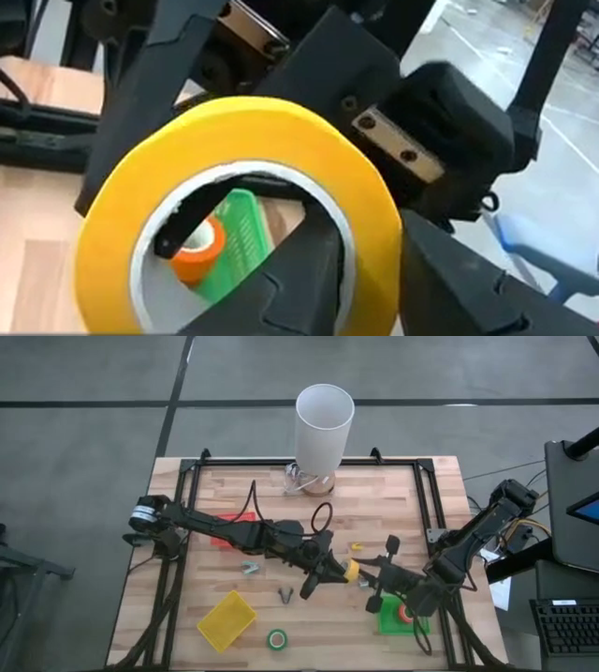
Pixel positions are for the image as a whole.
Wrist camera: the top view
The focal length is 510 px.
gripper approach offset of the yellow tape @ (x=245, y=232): 0.290 metres
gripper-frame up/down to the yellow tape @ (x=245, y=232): 0.168 metres down
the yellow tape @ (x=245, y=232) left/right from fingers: 0.075 metres left
